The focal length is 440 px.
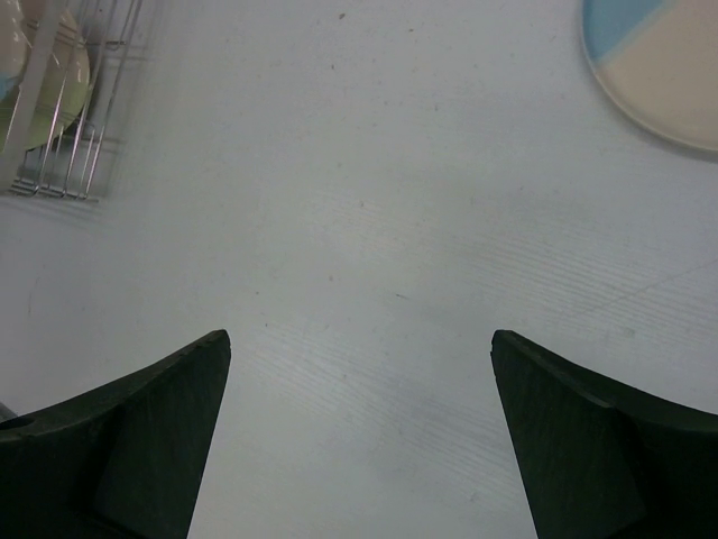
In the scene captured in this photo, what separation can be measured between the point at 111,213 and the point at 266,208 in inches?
8.10

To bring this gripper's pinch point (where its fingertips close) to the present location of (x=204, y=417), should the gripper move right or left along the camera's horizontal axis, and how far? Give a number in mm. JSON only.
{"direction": "left", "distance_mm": 44}

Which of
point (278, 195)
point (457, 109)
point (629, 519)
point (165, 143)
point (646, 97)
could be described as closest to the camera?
point (629, 519)

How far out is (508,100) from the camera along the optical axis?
318 millimetres

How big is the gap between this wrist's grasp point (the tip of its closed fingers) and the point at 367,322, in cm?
19.3

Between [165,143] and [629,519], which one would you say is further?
[165,143]

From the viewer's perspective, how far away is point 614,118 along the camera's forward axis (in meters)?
0.29

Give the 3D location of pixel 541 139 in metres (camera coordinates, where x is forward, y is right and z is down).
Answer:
(0.305, 0.123, -0.092)

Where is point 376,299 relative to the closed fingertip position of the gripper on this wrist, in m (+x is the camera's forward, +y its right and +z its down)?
(0.191, 0.011, -0.003)

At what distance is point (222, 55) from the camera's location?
0.44m

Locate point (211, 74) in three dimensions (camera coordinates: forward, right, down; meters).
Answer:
(0.442, -0.154, -0.200)

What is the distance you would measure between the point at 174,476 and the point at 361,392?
9.36 inches

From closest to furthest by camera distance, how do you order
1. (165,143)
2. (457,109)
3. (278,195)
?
(457,109) < (278,195) < (165,143)

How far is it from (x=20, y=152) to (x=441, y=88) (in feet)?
1.19

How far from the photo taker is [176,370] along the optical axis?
0.11 metres

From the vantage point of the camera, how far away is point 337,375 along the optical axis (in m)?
0.34

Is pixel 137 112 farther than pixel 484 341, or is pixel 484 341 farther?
pixel 137 112

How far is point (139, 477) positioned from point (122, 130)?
0.50 metres

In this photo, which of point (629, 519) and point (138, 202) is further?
point (138, 202)

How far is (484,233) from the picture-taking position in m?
0.31

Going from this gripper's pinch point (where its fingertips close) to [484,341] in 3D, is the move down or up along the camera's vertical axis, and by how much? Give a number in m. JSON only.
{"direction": "down", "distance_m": 0.024}

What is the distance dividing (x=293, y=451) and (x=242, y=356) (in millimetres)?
91

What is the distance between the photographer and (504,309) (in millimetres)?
301

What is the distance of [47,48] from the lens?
38.2 cm

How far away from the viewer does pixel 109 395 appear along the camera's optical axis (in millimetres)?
91

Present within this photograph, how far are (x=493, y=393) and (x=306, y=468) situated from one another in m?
0.16

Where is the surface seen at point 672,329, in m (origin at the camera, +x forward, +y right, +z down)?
(0.261, 0.184, 0.034)
